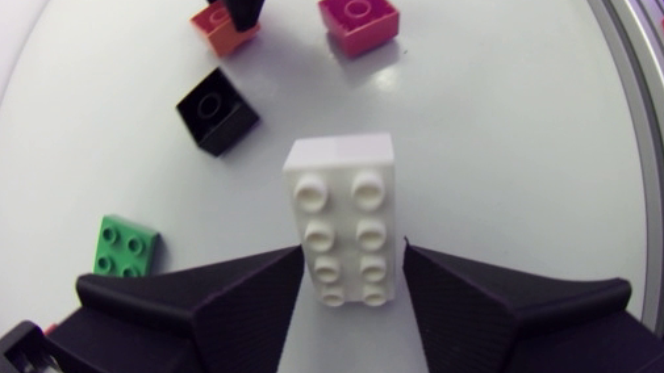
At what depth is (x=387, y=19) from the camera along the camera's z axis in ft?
0.419

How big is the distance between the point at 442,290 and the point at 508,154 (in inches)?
3.16

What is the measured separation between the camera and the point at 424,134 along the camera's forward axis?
13.6 cm

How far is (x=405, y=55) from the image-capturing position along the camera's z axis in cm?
14.5

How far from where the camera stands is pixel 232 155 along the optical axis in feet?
0.493

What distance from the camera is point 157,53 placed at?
0.585ft

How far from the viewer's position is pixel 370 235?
108 mm

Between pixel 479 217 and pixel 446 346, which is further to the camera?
pixel 479 217

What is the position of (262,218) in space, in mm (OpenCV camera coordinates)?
(-34, 16, 141)

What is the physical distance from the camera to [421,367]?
11.6cm

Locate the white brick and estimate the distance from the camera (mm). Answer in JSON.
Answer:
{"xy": [338, 222], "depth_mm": 107}

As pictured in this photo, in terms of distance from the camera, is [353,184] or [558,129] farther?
[558,129]

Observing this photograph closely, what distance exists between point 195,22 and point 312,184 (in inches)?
5.32

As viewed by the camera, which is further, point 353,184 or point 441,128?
point 441,128

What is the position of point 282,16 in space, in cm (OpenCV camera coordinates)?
(-3.3, -10.6, 16.4)

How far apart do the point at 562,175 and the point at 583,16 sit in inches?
5.32

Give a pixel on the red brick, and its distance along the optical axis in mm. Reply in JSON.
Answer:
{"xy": [359, 17], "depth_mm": 131}

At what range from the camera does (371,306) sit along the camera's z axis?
126mm

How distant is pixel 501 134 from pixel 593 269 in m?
0.091
